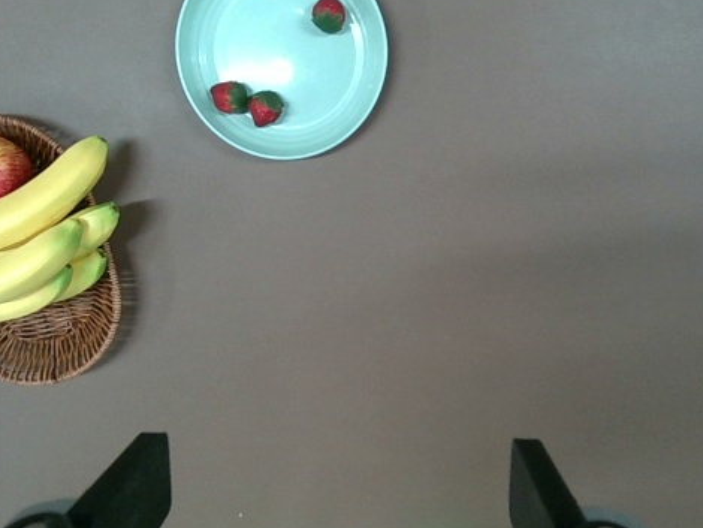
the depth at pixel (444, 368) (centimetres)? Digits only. 64.0
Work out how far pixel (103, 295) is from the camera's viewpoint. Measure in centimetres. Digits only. 60.8
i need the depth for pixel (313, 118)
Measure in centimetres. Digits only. 56.9
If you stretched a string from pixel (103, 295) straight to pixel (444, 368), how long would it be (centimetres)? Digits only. 36.9
